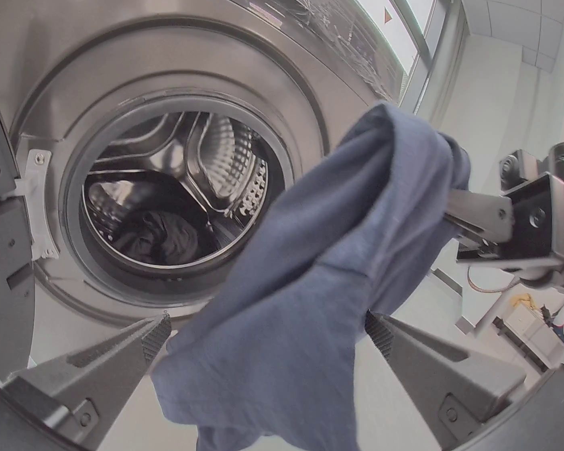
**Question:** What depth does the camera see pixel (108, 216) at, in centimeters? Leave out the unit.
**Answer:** 41.5

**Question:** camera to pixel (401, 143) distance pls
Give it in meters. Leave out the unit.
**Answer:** 0.067

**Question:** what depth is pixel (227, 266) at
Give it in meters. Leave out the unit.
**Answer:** 0.388

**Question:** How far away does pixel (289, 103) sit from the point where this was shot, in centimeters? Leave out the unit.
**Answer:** 23.7

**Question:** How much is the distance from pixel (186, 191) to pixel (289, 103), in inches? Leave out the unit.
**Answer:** 15.3

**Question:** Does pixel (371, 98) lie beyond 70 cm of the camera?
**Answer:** No

